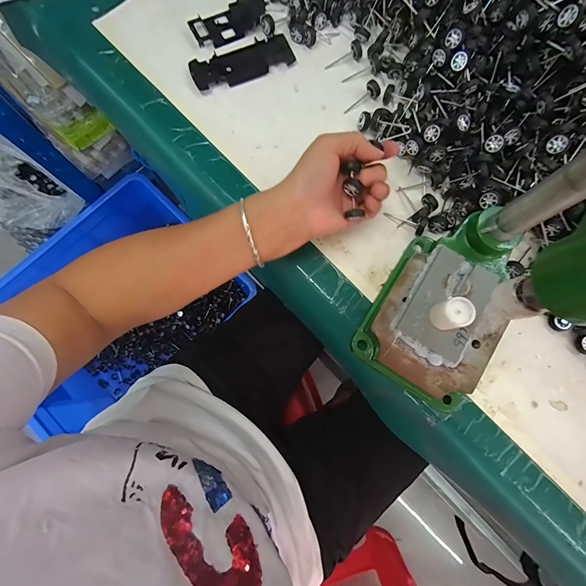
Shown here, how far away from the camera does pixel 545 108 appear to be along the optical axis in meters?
0.323

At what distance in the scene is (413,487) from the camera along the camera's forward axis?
1.019 meters

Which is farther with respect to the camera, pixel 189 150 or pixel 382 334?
pixel 189 150

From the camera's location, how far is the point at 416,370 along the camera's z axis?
29.4cm

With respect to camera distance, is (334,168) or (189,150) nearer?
(334,168)

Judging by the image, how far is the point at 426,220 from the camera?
1.105ft

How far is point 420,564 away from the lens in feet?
3.368

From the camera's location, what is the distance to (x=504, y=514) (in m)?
0.408

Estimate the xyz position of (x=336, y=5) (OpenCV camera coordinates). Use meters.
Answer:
(0.054, -0.360, 0.401)

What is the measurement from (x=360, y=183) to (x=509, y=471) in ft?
1.011

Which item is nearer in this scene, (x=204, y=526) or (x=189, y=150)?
(x=204, y=526)

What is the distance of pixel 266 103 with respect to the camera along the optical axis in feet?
1.262

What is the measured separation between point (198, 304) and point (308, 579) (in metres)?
0.731

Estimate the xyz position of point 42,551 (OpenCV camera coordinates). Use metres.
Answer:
(-0.127, 0.131, 0.163)

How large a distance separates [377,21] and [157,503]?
0.559m

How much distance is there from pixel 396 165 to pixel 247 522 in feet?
1.268

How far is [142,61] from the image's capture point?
388mm

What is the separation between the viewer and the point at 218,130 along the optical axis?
375 mm

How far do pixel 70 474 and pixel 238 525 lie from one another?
0.132m

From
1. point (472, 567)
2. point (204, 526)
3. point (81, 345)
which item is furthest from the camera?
point (472, 567)

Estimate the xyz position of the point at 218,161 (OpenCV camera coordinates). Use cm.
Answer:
(-8.7, -15.3, 37.2)

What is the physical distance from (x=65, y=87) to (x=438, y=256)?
29.63 inches

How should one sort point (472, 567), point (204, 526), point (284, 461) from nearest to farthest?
point (204, 526), point (284, 461), point (472, 567)
